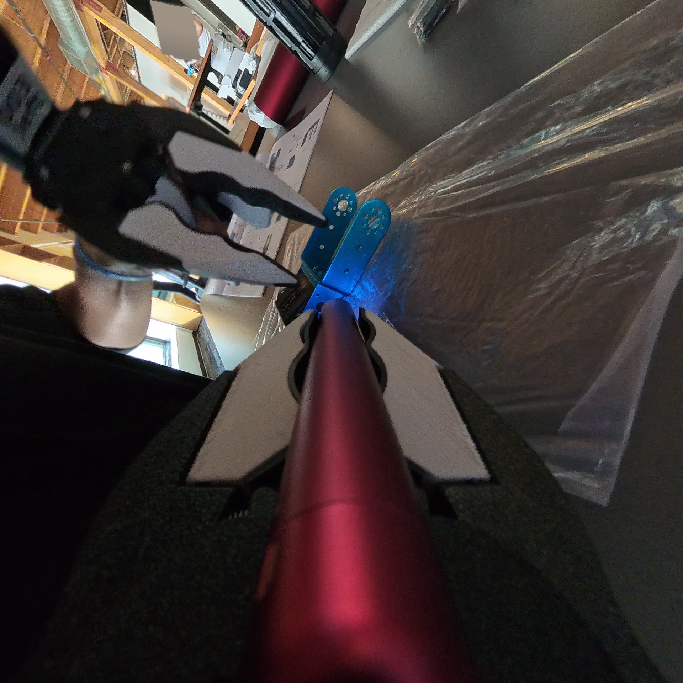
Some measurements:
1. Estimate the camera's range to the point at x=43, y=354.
Around 21.5 centimetres
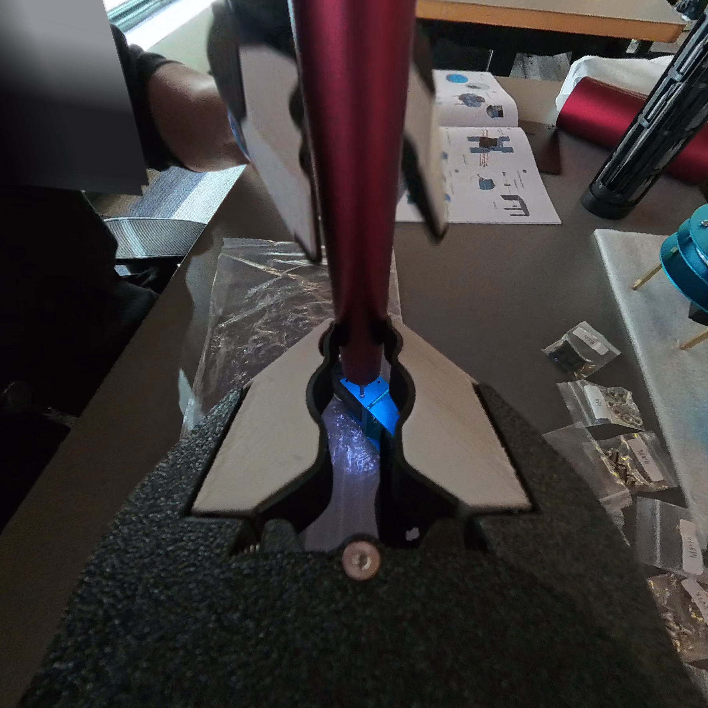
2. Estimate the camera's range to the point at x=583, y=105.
Around 42.5 centimetres
